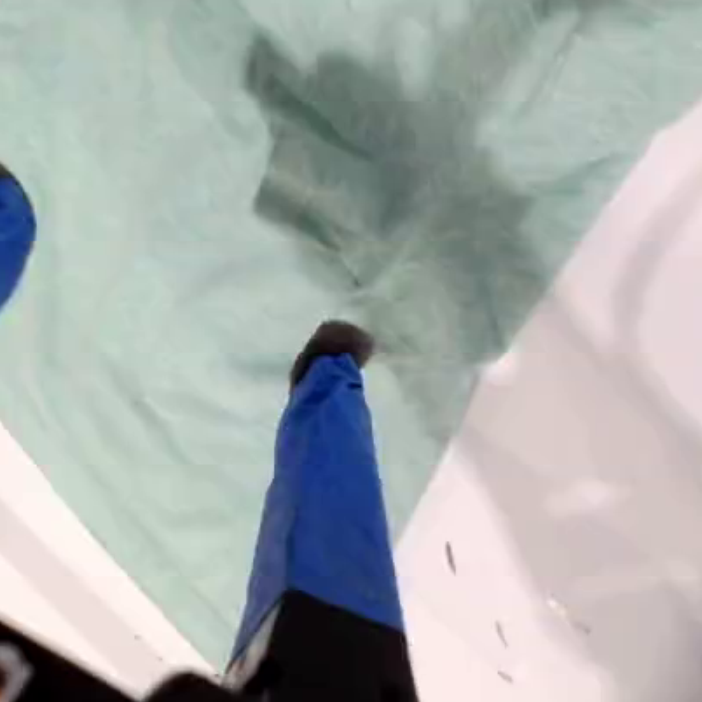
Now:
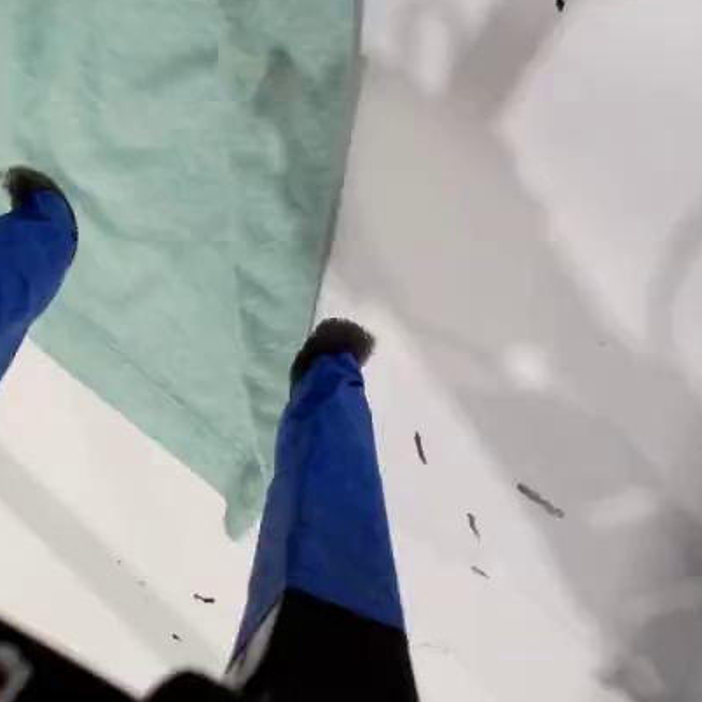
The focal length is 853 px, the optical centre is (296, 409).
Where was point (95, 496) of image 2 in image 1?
[114, 576]
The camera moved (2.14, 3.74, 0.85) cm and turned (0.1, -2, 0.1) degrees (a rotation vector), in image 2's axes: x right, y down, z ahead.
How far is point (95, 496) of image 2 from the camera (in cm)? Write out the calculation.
Same point in image 1: (114, 576)
Lens distortion: small
With the camera's turn undone = (114, 576) rotated by (-0.1, 2, -0.1) degrees = (145, 577)
Disparity in y = 577 − 496 = 81 px
Pixels from centre = 577 − 409 = 168 px
Depth = (focal length × move down − pixels from centre × move ahead) ÷ disparity = (853 × 3.74 − 168 × 0.85) ÷ 81 = (3190.22 − 142.8) ÷ 81 = 3047.42 ÷ 81 = 37.6 cm
